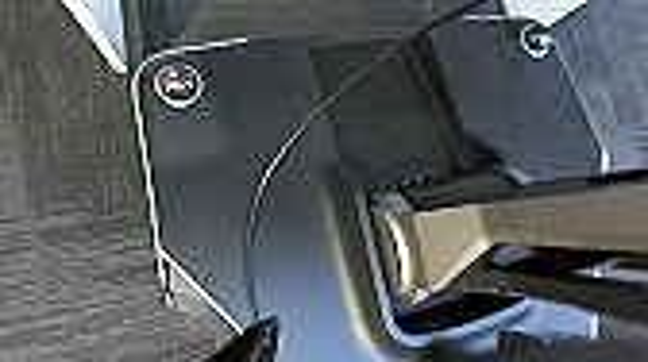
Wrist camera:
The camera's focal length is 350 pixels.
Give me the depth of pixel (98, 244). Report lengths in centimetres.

63.2 centimetres

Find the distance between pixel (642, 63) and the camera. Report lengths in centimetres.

95.6 centimetres

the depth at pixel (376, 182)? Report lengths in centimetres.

47.5 centimetres

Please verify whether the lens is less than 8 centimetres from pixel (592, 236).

no

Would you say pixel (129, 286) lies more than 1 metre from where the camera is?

no

